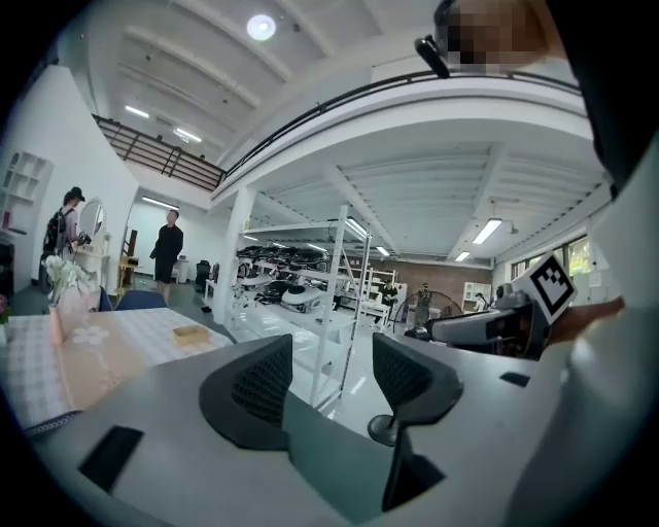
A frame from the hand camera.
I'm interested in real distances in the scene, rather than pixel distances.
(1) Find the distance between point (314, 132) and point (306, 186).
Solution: That's roughly 1.22 m.
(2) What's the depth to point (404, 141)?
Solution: Depth: 1.12 m.
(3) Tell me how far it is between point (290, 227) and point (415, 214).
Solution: Roughly 2.58 m.
